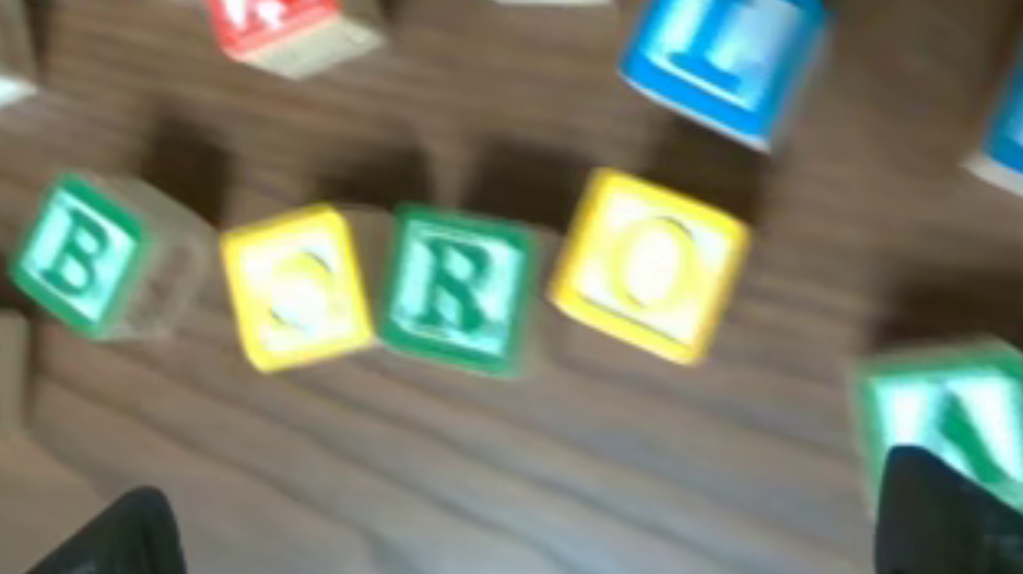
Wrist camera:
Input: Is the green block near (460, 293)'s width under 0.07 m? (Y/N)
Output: Y
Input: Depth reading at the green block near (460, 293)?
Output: I'd estimate 0.219 m.
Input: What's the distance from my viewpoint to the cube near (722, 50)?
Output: Somewhere near 0.206 m.
